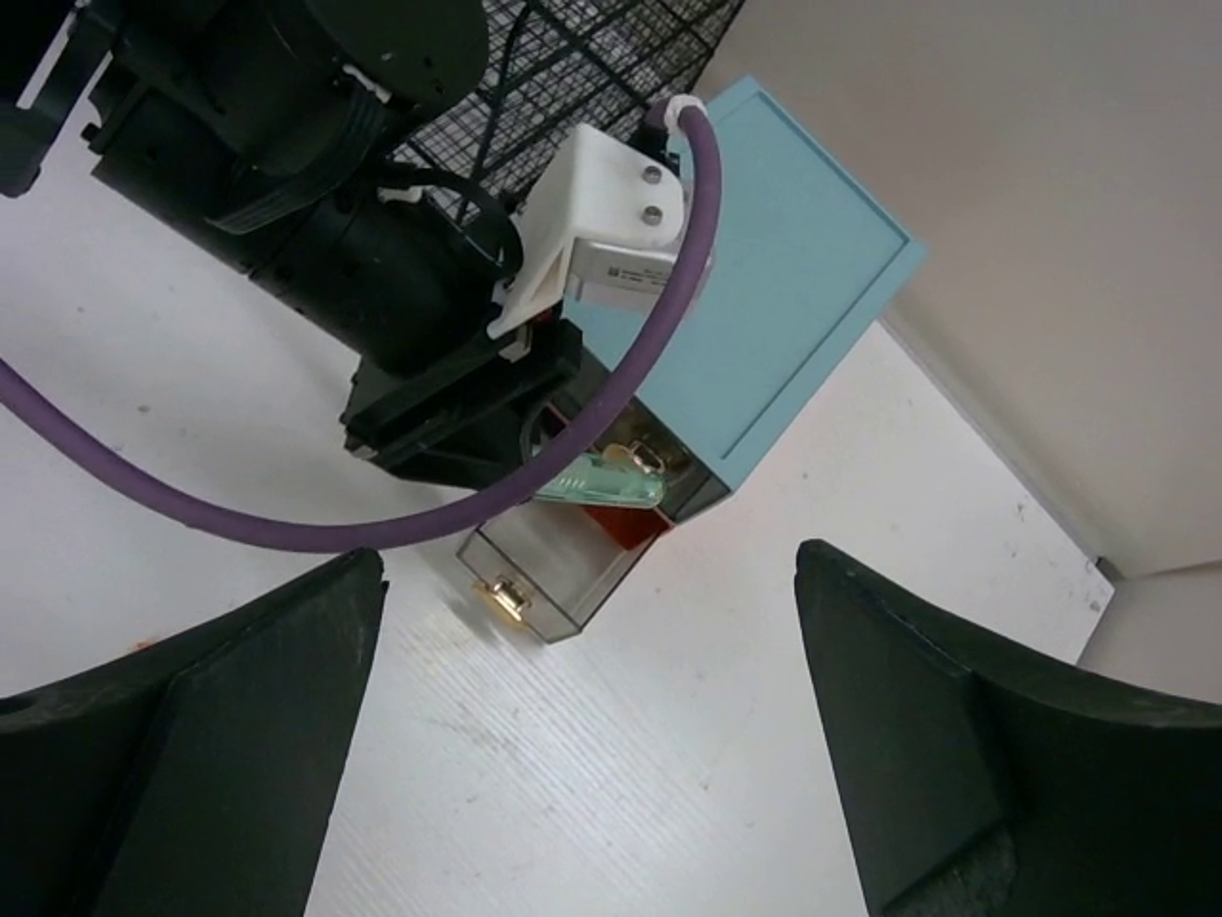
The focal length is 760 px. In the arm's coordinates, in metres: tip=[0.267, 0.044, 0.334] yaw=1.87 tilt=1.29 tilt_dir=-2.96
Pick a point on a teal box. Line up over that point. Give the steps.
Teal box: at (812, 258)
Going straight down, the gripper lands at: (402, 702)
Error right in the image ~ 0.191 m
Error up in the image ~ 0.239 m
Image right, in the arm's axes = (cos(yaw), sin(yaw)) = (cos(1.87), sin(1.87)) = (-0.295, 0.956)
Image up, in the arm's axes = (-sin(yaw), cos(yaw)) = (-0.956, -0.295)
Move = error right * image right + error up * image up = 0.191 * (-0.295, 0.956) + 0.239 * (-0.956, -0.295) = (-0.285, 0.112) m
Goal = tip + move = (0.267, 0.044) + (-0.285, 0.112) = (-0.018, 0.156) m
Distance to move = sqrt((-0.285)**2 + 0.112**2) = 0.306 m
Lined up before moving (within 0.02 m)? 0.306 >= 0.02, so no
